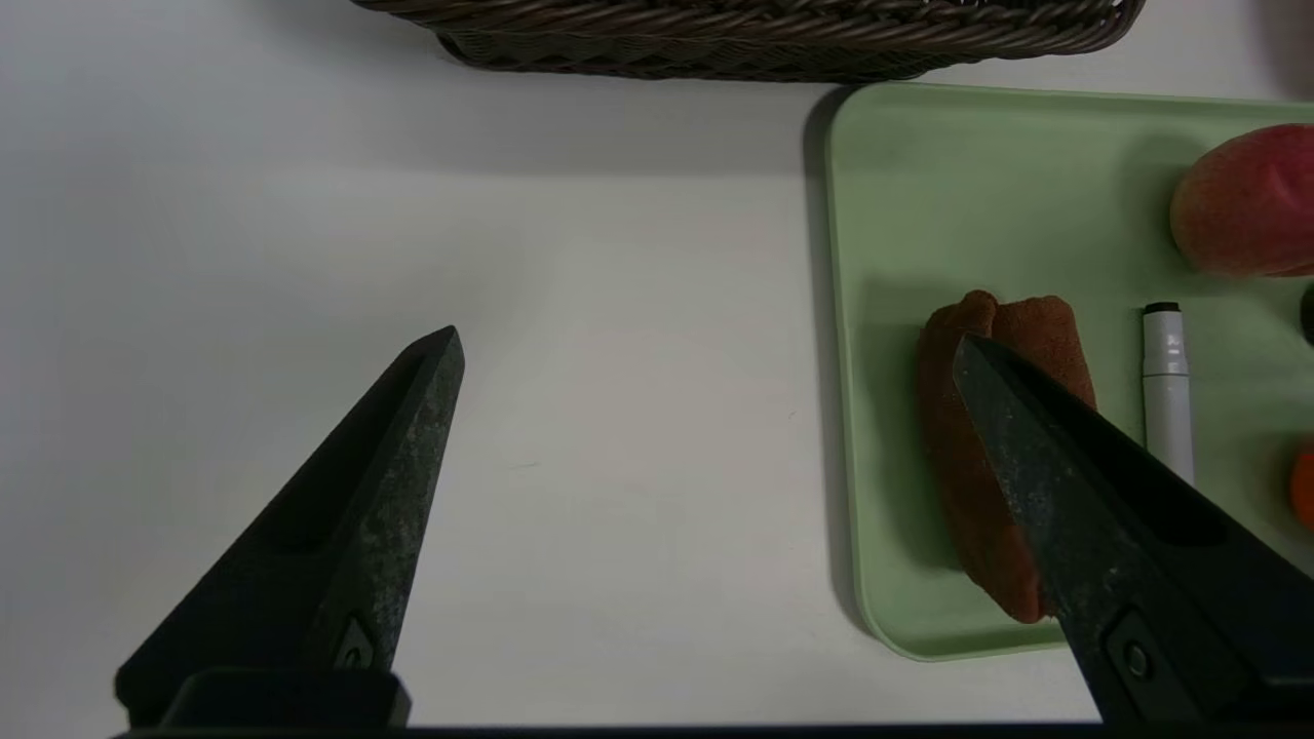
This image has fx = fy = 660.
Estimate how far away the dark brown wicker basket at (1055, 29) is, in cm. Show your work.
True size ≈ 25.5 cm
Edge pixels: (441, 41), (1115, 41)
Apparent size = 1115 − 441 = 674 px
Distance = focal length × true size ÷ apparent size = 660 × 25.5 ÷ 674 = 25.0 cm
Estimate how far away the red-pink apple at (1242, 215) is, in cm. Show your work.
True size ≈ 6.5 cm
Edge pixels: (1242, 135), (1242, 275)
Apparent size = 275 − 135 = 140 px
Distance = focal length × true size ÷ apparent size = 660 × 6.5 ÷ 140 = 30.6 cm
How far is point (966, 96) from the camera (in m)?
0.329
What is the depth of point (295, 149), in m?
0.281
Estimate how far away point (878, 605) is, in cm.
29.7
